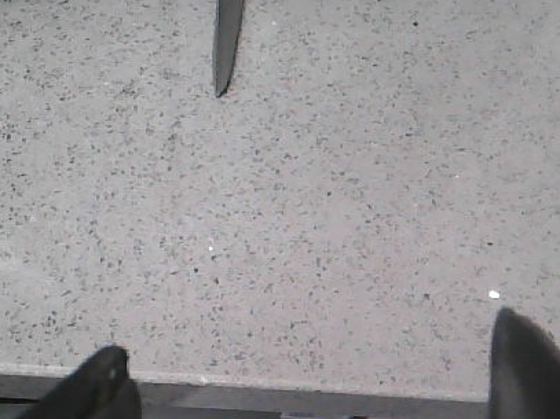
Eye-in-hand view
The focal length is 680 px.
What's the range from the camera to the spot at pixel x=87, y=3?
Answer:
370 millimetres
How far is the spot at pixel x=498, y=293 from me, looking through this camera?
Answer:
308 millimetres
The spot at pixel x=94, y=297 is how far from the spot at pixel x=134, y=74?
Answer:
122 millimetres
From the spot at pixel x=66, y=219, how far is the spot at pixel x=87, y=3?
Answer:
133 millimetres
